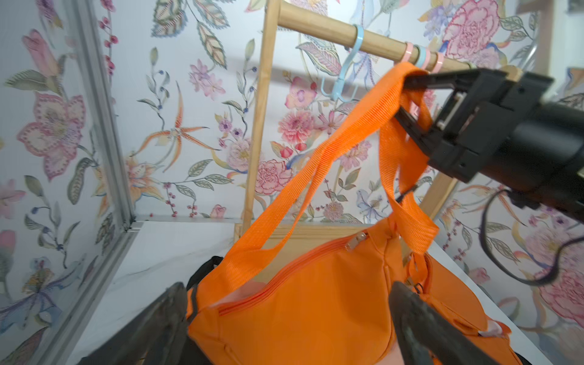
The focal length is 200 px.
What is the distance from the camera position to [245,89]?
1.841ft

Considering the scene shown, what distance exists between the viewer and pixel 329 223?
84.8cm

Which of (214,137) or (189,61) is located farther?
(214,137)

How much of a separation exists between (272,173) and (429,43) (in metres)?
0.60

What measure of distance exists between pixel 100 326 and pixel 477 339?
859 mm

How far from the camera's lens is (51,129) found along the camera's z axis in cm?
39.3

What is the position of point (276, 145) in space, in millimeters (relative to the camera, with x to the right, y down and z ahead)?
(-39, -99, 662)

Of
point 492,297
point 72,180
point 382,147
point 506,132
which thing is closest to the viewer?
point 506,132

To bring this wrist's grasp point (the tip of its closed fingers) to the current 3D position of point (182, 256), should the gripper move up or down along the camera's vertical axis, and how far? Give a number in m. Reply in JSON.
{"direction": "down", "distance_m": 0.154}

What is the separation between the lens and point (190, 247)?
1.965 ft

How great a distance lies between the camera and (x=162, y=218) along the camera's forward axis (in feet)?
2.25

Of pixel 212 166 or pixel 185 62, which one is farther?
pixel 212 166

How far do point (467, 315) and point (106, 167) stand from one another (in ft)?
3.37

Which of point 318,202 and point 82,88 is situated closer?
point 82,88

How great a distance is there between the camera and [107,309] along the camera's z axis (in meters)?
0.43

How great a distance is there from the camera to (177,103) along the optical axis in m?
0.54

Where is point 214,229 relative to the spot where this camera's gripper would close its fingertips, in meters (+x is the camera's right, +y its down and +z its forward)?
(-0.244, 0.108, 0.578)

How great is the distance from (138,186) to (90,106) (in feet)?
0.78

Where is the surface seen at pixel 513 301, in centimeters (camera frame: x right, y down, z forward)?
(72.6, 37.4, 66.2)

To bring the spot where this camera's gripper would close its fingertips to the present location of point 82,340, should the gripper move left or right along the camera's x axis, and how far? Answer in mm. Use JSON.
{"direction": "left", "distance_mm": 386}

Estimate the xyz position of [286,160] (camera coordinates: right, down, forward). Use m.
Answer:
(-0.007, -0.056, 0.696)

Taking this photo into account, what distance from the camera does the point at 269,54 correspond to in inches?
11.85

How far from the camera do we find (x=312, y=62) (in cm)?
56.0

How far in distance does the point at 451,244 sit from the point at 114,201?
4.054 feet

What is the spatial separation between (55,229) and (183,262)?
0.26 metres

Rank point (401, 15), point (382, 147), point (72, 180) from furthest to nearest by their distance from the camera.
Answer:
point (401, 15)
point (72, 180)
point (382, 147)

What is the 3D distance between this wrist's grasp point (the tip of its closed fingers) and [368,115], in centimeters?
14.7
